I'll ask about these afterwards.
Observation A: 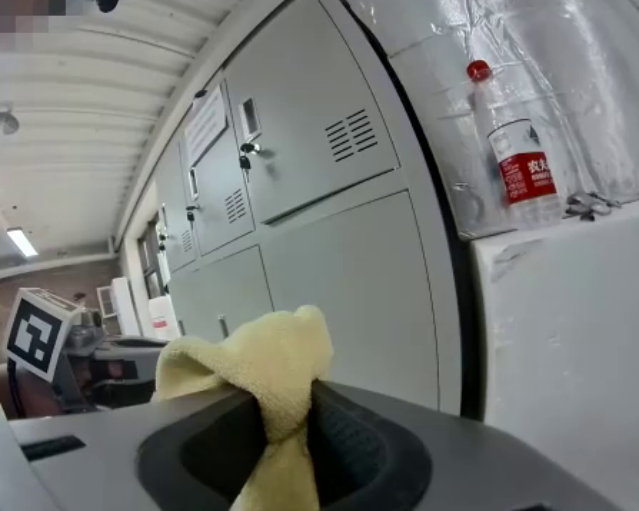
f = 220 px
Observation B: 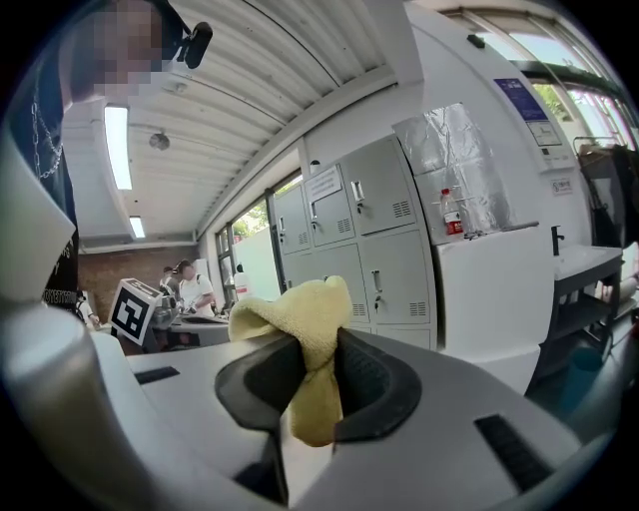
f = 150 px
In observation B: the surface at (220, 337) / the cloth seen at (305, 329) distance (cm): 18.9
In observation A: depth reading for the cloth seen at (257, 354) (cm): 8.9
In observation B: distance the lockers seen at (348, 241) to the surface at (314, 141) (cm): 129.4
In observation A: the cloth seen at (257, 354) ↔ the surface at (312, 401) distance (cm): 3.6
